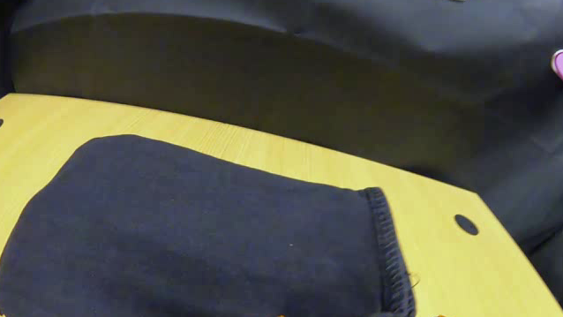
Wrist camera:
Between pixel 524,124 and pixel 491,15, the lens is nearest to pixel 491,15.
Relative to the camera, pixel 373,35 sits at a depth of thirteen inches.
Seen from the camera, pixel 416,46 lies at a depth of thirteen inches.
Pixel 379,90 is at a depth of fifteen inches.
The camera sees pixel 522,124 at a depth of fourteen inches.
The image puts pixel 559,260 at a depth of fourteen inches.
